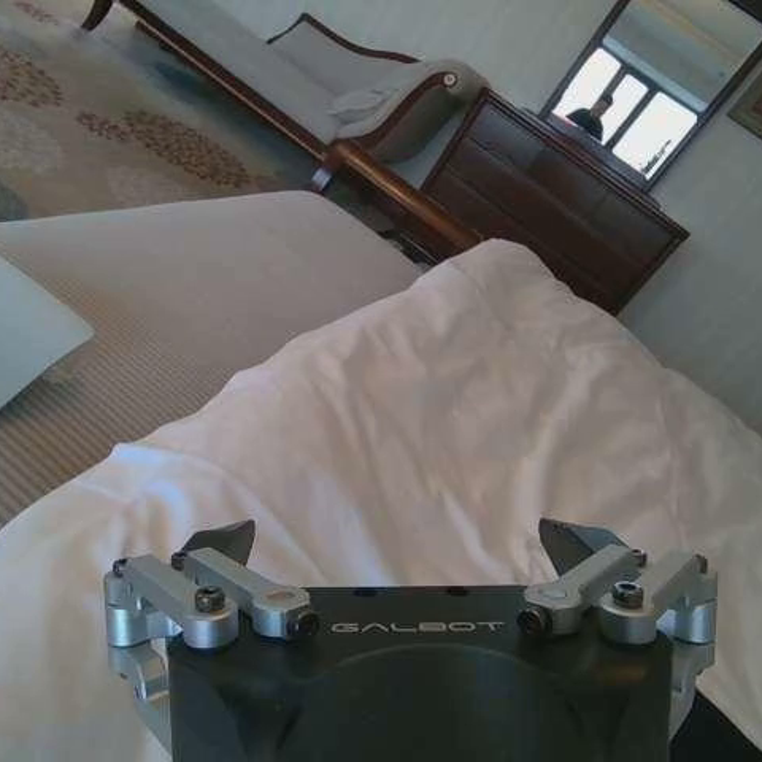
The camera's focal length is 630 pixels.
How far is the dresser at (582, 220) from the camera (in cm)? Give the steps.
True size ≈ 108.5 cm
Endpoints: (452, 140), (656, 266)
Size in the image = √((656 − 452)² + (266 − 140)²) = 240 px
Depth = focal length × true size / size in the image = 630 × 108.5 / 240 = 284.8 cm
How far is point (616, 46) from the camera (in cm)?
290.3
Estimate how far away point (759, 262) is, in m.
3.019
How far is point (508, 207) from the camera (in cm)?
290.0
